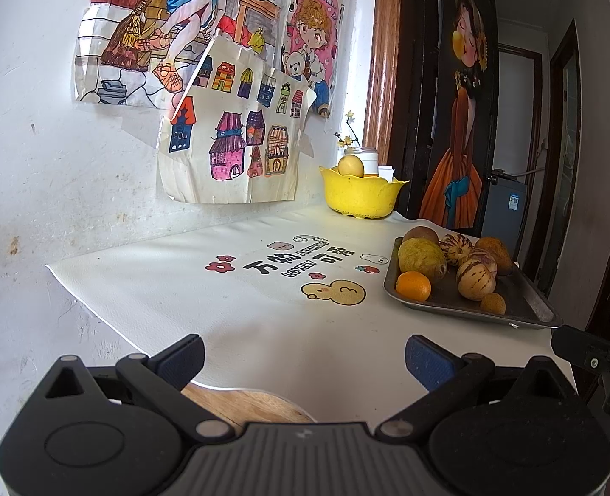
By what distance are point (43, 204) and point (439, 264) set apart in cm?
42.8

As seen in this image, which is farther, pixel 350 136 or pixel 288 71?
pixel 350 136

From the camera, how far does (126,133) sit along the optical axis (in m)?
0.316

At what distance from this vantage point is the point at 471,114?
3.902 ft

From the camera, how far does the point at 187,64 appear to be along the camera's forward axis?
359 mm

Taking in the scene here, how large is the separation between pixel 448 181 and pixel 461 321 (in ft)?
3.530

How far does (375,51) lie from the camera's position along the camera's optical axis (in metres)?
0.741

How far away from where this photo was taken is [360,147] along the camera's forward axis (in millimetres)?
699

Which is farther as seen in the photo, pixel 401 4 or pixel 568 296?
pixel 568 296

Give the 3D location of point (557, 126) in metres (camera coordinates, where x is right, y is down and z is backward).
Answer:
(1.986, -0.987, -1.742)

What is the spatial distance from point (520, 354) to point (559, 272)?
165.9cm

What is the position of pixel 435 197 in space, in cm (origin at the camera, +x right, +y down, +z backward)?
(51.1, -20.0, -115.1)

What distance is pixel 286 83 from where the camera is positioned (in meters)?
0.557

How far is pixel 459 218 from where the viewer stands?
4.401ft

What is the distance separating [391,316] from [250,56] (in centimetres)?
44.5

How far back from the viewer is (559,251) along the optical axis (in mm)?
1372

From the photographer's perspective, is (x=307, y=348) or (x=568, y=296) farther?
(x=568, y=296)

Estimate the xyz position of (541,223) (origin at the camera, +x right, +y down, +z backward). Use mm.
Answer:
(1871, -216, -1983)

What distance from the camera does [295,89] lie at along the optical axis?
59.3 cm

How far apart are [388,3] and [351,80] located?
286 millimetres

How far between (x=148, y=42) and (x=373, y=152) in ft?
1.756

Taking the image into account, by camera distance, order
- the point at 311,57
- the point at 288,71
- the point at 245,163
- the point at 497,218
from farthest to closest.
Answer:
the point at 497,218
the point at 311,57
the point at 288,71
the point at 245,163

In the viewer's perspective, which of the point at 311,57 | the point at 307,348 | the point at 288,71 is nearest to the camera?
the point at 307,348
